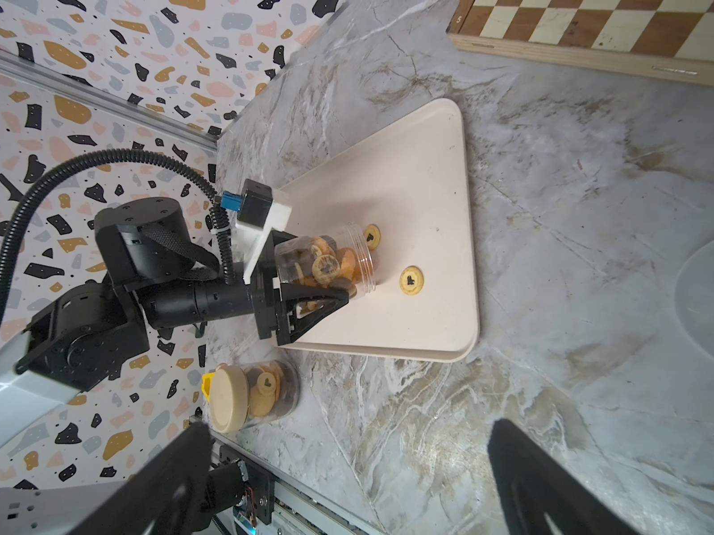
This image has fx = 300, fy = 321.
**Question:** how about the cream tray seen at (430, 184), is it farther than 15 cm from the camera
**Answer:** yes

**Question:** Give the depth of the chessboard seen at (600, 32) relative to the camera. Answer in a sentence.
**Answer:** The camera sees the chessboard seen at (600, 32) at a depth of 22.4 cm.

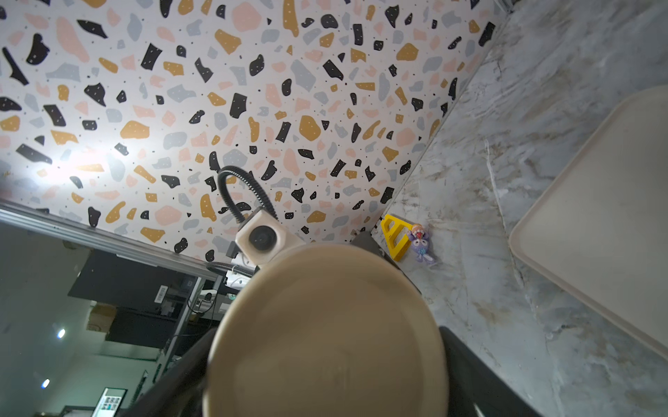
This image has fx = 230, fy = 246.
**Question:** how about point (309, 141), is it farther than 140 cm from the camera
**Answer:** no

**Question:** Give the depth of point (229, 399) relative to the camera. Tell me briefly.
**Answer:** The camera sees point (229, 399) at a depth of 7.5 cm.

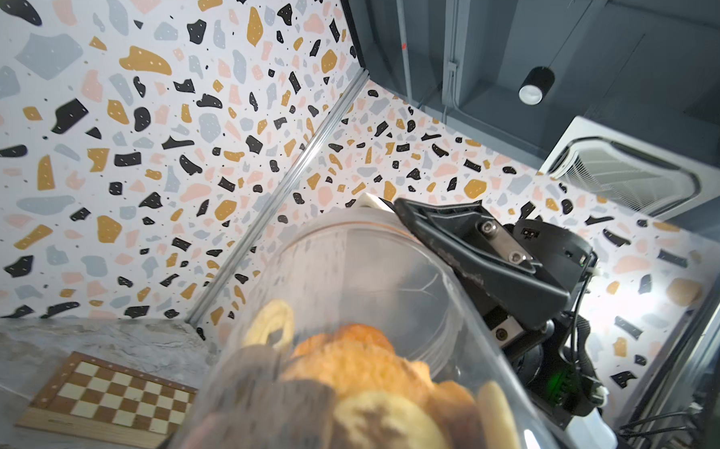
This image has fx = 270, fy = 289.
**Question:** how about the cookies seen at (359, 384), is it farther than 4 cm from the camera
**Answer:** yes

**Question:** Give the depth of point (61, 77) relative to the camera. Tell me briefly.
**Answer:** The camera sees point (61, 77) at a depth of 42.4 cm.

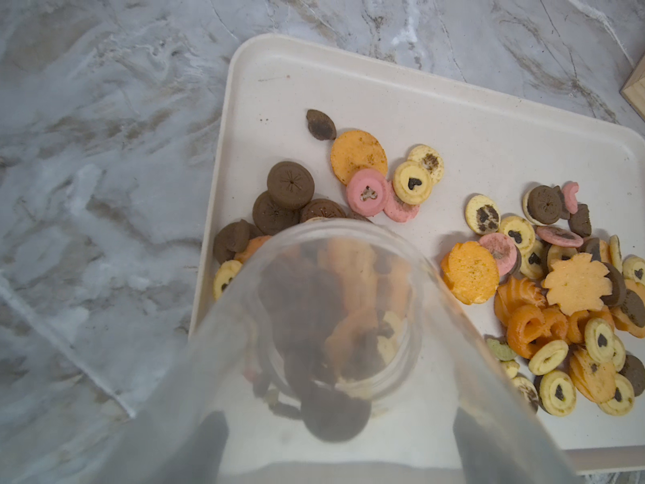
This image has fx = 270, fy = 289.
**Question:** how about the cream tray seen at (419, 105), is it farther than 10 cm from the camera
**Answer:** yes

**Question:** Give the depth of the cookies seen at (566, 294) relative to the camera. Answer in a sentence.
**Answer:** The camera sees the cookies seen at (566, 294) at a depth of 18.2 cm.

